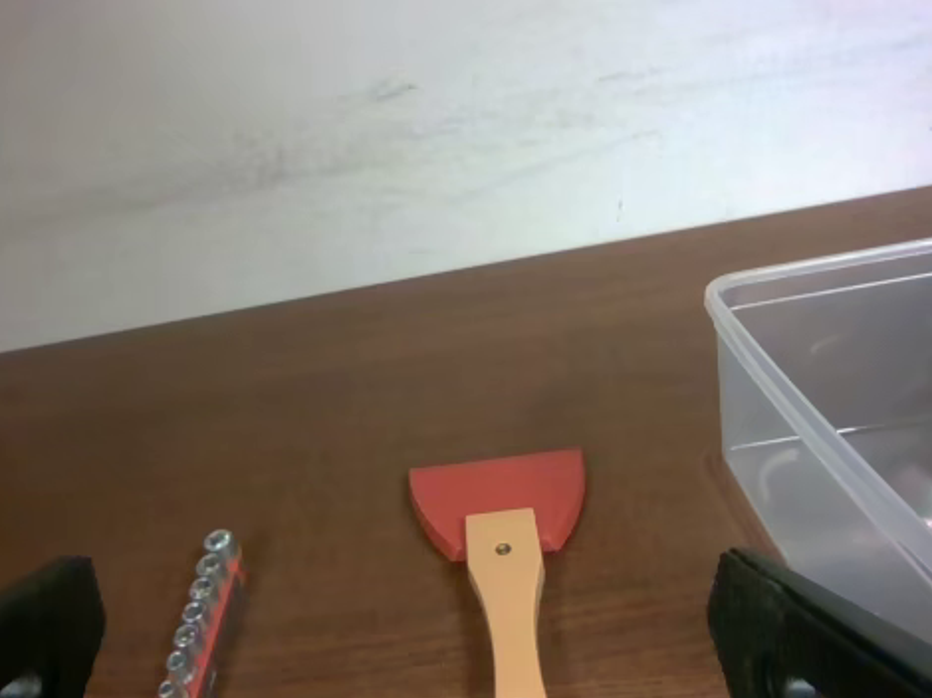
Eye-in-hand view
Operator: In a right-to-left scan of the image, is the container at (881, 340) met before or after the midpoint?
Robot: Before.
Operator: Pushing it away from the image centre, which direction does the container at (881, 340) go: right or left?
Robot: Right.
